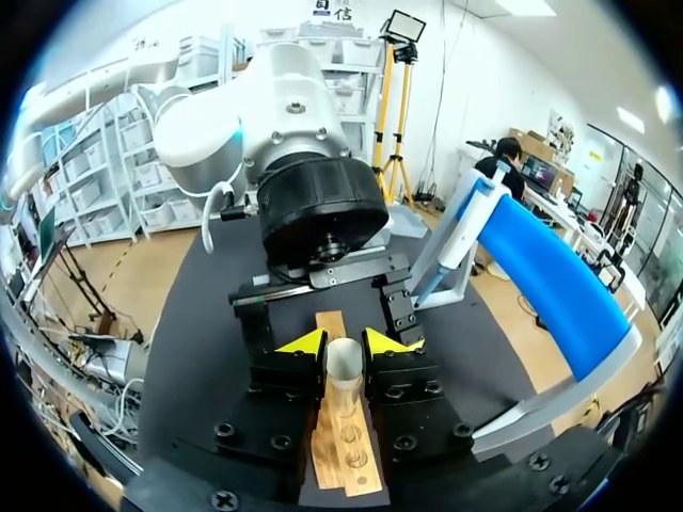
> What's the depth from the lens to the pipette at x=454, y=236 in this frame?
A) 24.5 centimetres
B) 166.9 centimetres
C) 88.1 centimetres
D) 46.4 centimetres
A
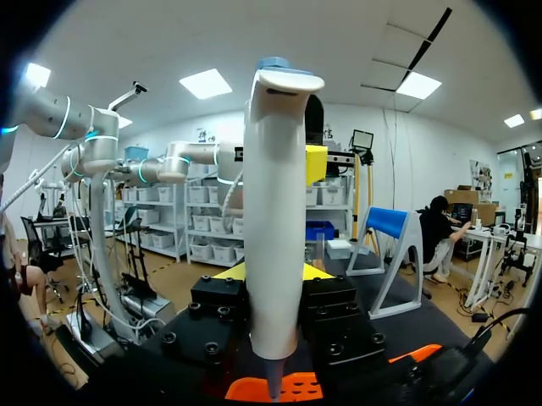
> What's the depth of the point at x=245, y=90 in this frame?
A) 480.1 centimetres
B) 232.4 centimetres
B
